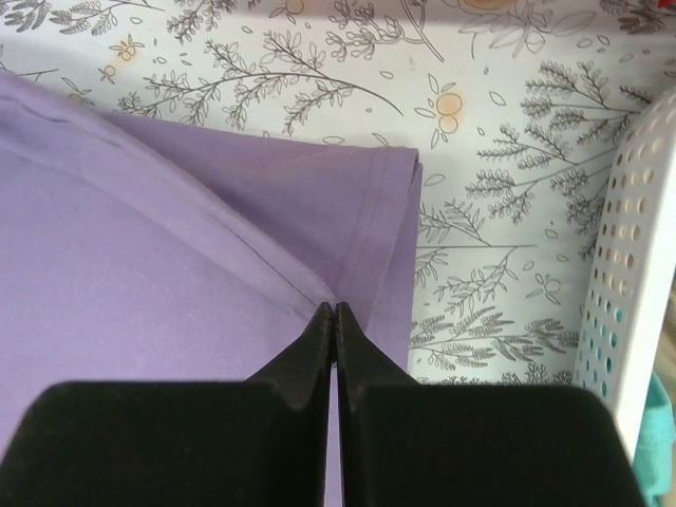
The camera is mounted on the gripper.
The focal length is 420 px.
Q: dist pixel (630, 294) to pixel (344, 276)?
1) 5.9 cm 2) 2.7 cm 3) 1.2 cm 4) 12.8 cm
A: 4
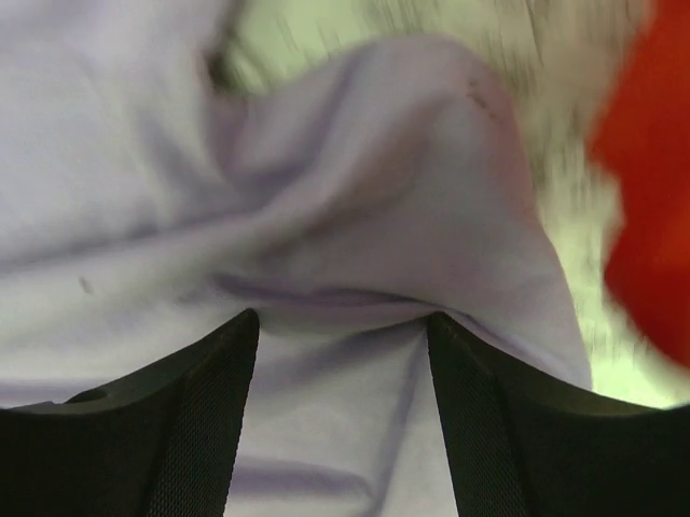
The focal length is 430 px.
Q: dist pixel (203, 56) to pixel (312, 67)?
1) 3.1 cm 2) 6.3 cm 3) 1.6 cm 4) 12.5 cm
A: 1
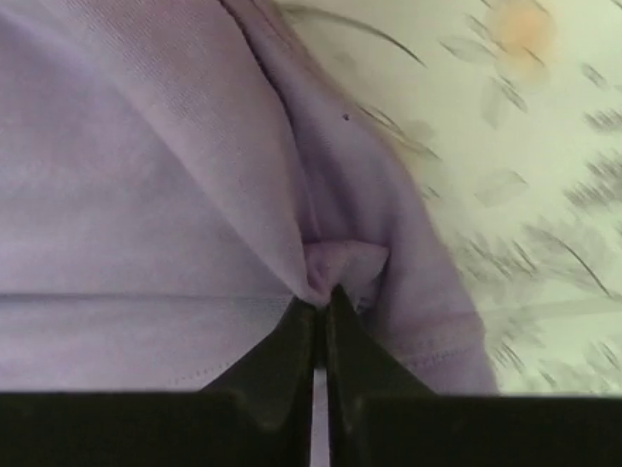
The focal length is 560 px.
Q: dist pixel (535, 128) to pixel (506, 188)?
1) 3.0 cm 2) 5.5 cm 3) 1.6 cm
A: 3
